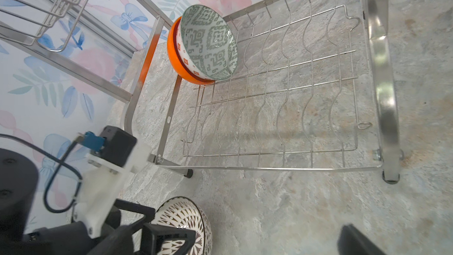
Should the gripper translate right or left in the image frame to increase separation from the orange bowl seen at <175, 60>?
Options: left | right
right
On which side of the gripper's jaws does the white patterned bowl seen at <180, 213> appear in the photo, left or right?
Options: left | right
left
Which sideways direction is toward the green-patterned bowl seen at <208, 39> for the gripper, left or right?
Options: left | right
left
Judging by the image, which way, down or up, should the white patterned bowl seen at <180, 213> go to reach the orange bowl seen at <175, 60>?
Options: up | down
up
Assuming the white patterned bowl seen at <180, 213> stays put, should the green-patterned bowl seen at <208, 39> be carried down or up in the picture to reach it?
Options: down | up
down
